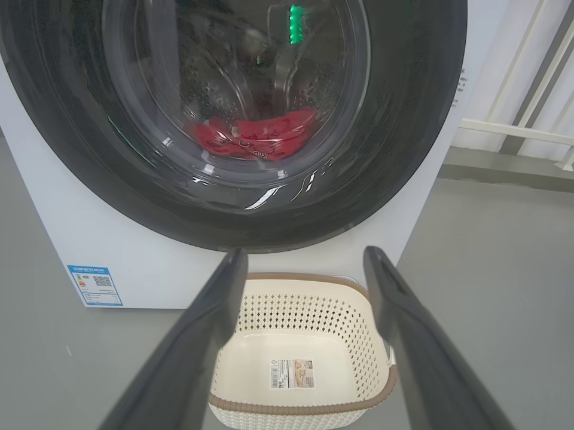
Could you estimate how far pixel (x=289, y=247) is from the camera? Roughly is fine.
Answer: 457 millimeters
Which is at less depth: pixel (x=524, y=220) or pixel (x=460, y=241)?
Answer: pixel (x=460, y=241)
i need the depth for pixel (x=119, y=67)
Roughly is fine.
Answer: 372 millimeters
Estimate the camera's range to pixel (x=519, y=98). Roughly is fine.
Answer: 1314 millimeters
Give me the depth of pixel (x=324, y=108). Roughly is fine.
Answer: 441 millimeters
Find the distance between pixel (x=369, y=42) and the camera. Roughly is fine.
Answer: 344 millimeters
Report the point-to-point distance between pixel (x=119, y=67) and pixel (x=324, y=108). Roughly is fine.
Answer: 273 millimeters
